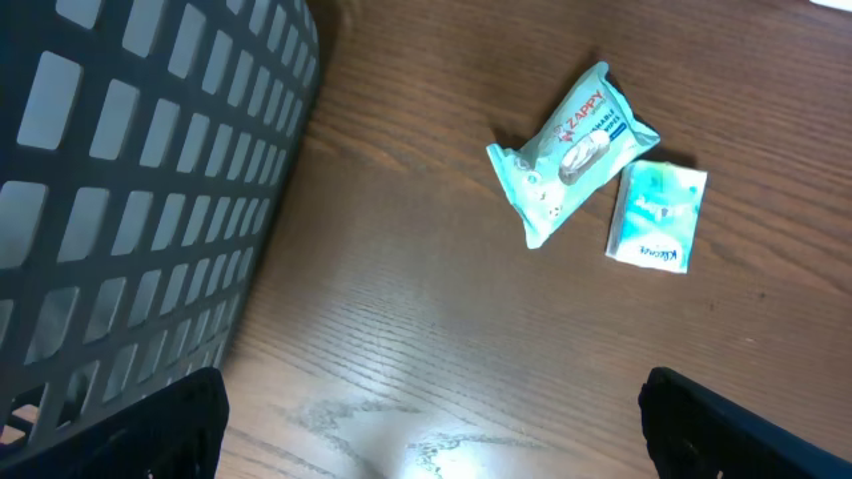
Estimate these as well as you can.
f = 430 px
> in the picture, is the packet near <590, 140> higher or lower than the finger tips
Higher.
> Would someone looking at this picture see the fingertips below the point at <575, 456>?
Nope.
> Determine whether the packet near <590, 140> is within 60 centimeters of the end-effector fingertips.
Yep.
